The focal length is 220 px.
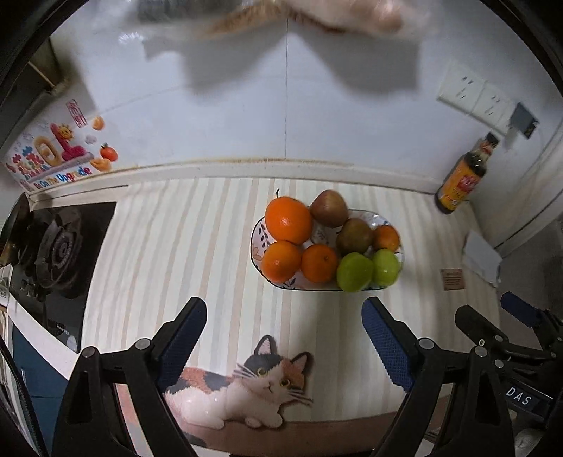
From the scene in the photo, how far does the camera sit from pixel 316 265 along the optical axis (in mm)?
329

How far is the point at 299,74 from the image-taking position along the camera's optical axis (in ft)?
0.88

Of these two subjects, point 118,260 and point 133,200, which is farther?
point 133,200

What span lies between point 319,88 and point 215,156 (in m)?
0.27

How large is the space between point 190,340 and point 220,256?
31.3cm

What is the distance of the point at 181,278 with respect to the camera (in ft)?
1.23

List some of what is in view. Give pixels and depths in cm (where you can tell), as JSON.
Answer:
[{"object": "gas stove", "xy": [53, 253]}, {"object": "patterned oval plate", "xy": [376, 221], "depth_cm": 40.6}, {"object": "soy sauce bottle", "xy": [461, 183], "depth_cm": 35.2}]

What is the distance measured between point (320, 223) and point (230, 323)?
23.2cm

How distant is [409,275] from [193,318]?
410 millimetres

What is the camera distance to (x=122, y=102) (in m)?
0.28

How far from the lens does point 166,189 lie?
473mm

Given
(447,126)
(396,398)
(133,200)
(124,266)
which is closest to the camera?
(396,398)

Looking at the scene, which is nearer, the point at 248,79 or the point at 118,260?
the point at 248,79

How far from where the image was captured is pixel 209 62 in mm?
242

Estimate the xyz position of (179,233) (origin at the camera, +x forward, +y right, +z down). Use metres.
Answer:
(0.418, -0.214, -0.011)

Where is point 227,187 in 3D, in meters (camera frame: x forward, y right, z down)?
(0.470, -0.124, -0.115)

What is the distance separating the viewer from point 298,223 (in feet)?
1.13

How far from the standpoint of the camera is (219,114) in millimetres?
343
